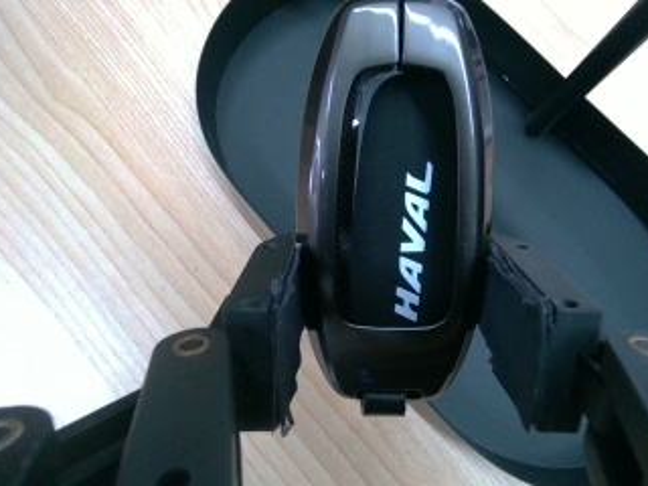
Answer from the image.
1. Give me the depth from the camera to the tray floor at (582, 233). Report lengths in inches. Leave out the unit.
8.6
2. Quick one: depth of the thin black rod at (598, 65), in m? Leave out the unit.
0.164
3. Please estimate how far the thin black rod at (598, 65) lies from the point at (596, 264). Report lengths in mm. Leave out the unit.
101
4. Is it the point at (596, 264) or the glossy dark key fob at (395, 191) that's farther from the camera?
point at (596, 264)
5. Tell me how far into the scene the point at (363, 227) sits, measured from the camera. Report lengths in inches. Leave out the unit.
3.5
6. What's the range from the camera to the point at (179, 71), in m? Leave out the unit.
0.248
